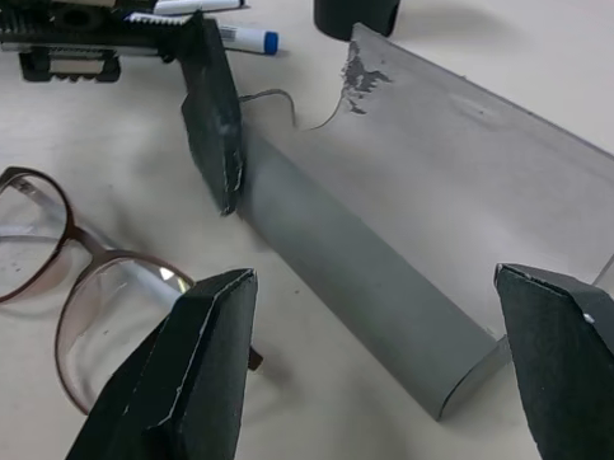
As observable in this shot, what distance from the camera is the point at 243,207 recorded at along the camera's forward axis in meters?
0.195

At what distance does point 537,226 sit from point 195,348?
160mm

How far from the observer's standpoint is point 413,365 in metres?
0.142

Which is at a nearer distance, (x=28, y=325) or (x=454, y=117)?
(x=28, y=325)

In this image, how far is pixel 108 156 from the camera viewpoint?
0.750ft

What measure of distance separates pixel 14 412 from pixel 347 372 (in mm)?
97

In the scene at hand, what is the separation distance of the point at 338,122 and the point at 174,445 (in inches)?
8.64

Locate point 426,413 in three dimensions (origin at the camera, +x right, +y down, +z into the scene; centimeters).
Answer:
(3.6, 5.6, 15.0)

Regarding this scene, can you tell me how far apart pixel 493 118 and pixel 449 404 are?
0.111 m

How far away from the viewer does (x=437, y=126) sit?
215 mm

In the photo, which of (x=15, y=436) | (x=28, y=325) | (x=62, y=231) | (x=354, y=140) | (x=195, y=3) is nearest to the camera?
(x=15, y=436)

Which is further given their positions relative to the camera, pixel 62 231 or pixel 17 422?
pixel 62 231

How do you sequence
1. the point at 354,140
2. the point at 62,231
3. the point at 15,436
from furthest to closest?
the point at 354,140
the point at 62,231
the point at 15,436

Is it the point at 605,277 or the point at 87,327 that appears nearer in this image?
the point at 87,327

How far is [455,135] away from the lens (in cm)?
20.9

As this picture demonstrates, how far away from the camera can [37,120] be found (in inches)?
9.69

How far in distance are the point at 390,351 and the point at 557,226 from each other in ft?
0.280

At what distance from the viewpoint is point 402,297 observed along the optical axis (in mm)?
148

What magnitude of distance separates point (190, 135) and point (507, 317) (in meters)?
0.149

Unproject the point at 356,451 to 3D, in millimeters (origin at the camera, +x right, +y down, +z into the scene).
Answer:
(14, 63, 140)

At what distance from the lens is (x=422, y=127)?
22.3 centimetres

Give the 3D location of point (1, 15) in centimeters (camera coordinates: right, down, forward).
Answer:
(-9.7, -6.8, 15.9)

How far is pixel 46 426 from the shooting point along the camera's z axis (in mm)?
140
